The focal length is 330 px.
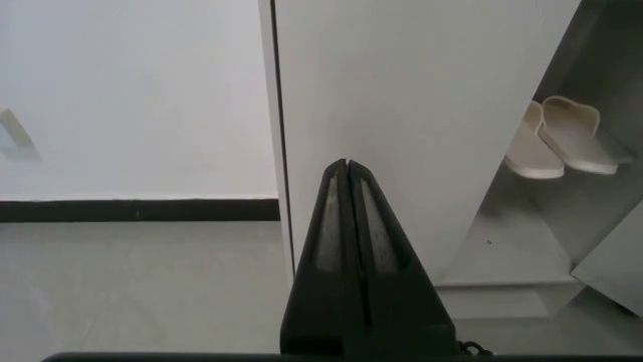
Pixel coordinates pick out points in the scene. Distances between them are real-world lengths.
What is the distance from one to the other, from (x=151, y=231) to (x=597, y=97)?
89.6 centimetres

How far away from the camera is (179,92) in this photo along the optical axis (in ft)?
1.904

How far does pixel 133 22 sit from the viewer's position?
50.5 cm

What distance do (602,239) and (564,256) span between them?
82mm

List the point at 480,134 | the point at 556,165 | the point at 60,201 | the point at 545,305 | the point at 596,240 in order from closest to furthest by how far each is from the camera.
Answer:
the point at 480,134
the point at 556,165
the point at 596,240
the point at 545,305
the point at 60,201

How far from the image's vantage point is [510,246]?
1.914 feet

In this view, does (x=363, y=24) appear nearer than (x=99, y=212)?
Yes

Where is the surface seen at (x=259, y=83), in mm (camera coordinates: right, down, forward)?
(-103, -173, 567)

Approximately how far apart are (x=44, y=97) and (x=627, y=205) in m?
0.941

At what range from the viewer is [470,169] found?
357 mm

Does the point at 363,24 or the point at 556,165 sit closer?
the point at 363,24

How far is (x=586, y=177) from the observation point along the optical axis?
52.7 cm

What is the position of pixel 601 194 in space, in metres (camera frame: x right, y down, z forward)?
(0.429, 0.015, 0.498)

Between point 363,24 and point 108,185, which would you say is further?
point 108,185

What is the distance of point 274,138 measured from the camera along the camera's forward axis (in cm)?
30.9

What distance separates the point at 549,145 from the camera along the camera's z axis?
452 millimetres

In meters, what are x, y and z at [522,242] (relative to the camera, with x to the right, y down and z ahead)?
(0.365, 0.104, 0.589)

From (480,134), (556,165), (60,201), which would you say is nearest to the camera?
(480,134)

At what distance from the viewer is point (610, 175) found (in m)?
0.483

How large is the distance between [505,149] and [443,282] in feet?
0.881

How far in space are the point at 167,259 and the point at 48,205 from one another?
314 mm

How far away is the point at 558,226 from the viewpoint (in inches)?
23.25

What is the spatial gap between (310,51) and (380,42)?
0.055 meters
